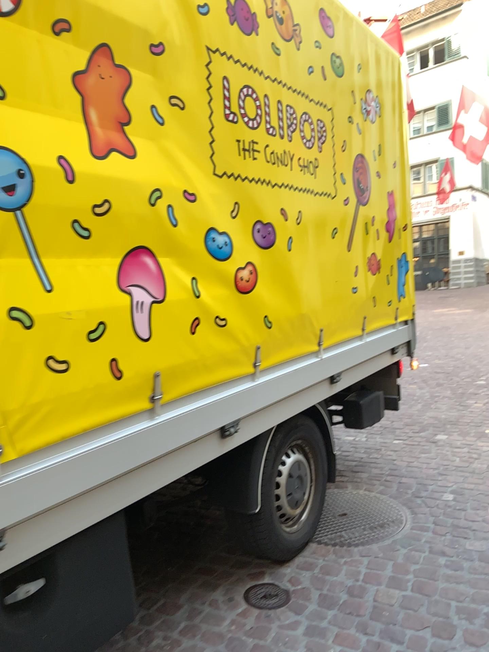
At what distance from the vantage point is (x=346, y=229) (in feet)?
9.60

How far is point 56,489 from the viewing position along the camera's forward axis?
1.37 m

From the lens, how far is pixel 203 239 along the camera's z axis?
6.19 feet

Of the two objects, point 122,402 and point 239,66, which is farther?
point 239,66

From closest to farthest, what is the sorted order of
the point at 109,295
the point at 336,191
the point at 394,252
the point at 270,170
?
the point at 109,295
the point at 270,170
the point at 336,191
the point at 394,252

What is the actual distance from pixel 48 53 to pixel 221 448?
1.36 meters

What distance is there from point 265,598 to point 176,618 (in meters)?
0.38

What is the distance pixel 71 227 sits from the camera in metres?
1.42

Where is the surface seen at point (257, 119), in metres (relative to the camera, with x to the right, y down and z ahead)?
(0.05, -0.81, 2.17)

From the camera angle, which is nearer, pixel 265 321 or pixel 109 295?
pixel 109 295

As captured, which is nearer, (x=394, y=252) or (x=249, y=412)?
(x=249, y=412)

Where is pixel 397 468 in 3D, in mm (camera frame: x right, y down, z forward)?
(1019, 971, 3660)

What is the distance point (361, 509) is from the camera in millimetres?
3078

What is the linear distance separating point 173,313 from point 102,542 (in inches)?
28.0

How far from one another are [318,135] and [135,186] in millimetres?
1324

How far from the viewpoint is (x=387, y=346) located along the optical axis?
3.58 meters

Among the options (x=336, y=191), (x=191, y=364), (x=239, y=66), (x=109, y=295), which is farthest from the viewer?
(x=336, y=191)

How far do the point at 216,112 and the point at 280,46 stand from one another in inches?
24.4

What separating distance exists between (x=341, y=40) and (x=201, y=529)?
270 centimetres

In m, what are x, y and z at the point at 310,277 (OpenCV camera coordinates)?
(0.31, -0.22, 2.57)

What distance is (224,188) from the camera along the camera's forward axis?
1.99 meters

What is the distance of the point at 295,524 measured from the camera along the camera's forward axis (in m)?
2.58

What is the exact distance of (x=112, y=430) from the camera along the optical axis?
5.07 feet
